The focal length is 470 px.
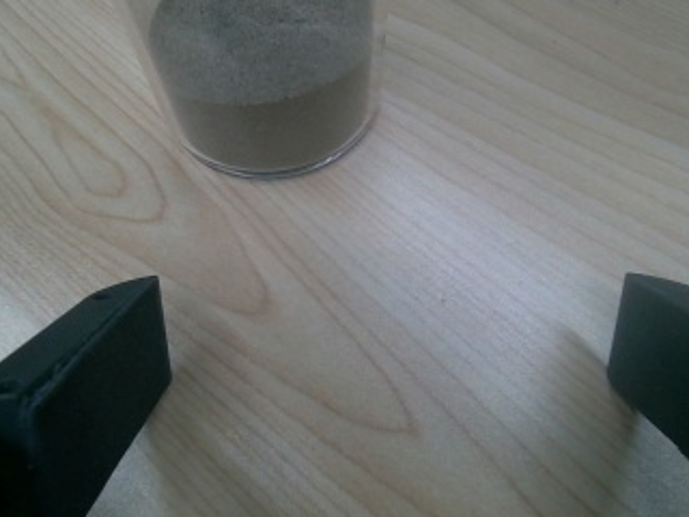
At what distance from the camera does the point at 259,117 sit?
0.112 m

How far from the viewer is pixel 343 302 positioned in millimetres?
113

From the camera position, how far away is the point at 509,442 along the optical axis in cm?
9.7

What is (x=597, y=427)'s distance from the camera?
9.9 centimetres

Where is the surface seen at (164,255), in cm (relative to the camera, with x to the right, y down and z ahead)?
(-4.6, -0.1, 11.9)

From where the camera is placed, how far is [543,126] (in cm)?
14.0

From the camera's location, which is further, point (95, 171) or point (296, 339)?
point (95, 171)

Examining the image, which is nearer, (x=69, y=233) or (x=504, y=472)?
(x=504, y=472)

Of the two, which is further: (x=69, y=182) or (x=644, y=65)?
(x=644, y=65)

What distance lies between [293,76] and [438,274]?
0.058 m

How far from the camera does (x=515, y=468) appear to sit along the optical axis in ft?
0.312

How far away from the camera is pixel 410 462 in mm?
96

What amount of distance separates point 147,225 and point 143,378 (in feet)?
0.189

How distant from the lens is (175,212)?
0.412 feet

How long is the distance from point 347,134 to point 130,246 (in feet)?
0.213

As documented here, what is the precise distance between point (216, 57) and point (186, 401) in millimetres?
74

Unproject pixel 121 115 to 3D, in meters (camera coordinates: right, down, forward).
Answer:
(-0.069, -0.044, 0.143)
